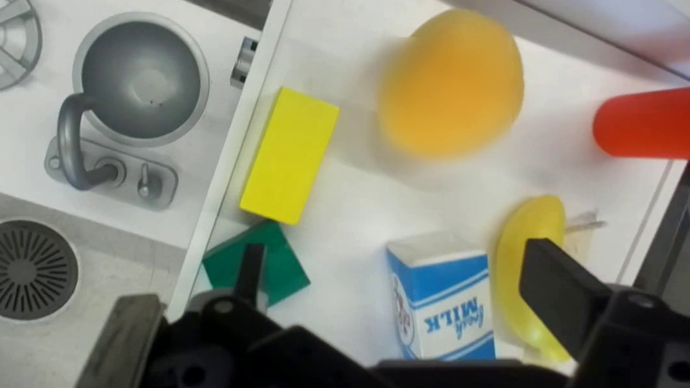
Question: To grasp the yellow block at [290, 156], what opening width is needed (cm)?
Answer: ~2.8 cm

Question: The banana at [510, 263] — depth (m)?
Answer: ~0.264 m

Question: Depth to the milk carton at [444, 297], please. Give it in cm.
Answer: ~22.5 cm

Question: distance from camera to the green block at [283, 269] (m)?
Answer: ~0.223 m

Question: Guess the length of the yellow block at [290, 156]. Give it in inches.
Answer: ~2.3 in

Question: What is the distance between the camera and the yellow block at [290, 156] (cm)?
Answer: ~21.2 cm

